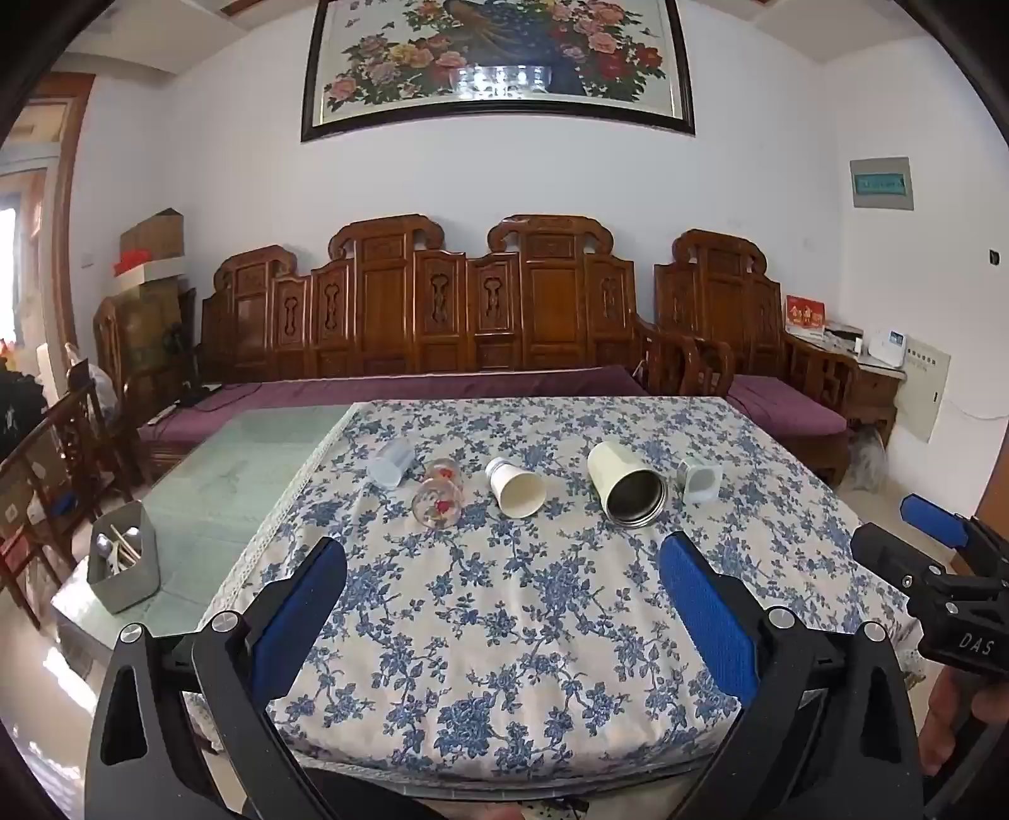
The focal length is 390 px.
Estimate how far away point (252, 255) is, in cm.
145.0
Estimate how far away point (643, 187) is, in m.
1.386
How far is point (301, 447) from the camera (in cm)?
73.9
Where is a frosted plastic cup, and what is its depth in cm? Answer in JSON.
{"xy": [386, 468], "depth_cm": 60.0}
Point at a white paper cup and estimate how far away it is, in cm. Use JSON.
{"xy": [520, 494], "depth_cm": 53.2}
